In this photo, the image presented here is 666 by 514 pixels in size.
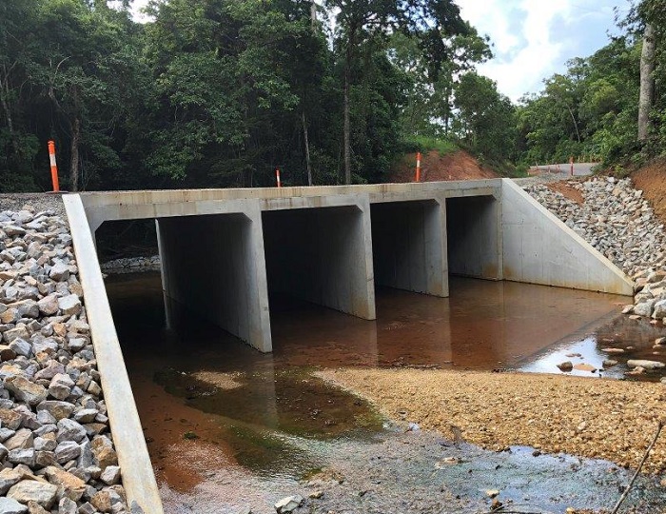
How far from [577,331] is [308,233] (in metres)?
7.36

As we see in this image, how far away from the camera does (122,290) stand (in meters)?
18.9

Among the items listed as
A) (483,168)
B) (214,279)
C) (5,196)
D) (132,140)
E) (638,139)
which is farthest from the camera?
(483,168)

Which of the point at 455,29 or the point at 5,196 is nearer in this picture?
the point at 5,196

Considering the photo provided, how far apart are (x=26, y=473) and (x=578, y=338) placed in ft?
33.0

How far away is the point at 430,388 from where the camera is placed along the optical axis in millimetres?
8156

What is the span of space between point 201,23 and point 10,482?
18.8m

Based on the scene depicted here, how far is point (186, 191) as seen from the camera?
9.95 metres

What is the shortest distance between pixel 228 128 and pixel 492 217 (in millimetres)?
10160

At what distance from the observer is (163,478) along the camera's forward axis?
20.4 ft

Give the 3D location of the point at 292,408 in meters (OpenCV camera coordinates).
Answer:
(-0.62, 2.33, 8.12)

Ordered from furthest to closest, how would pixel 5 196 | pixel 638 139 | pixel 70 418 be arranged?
pixel 638 139
pixel 5 196
pixel 70 418

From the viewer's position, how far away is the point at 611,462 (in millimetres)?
5648

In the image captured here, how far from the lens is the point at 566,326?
1164cm

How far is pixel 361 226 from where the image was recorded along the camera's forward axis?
12570 mm

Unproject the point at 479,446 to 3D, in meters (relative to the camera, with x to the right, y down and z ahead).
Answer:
(1.74, 2.26, 6.28)

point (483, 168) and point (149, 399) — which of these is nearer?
point (149, 399)

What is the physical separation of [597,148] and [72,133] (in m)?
29.4

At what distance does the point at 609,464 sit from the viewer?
5629 mm

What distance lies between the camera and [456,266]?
59.9 ft

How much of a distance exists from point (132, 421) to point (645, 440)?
545 centimetres

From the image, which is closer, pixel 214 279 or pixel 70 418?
pixel 70 418

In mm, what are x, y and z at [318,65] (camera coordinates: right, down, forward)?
(-585, -7599, 20938)
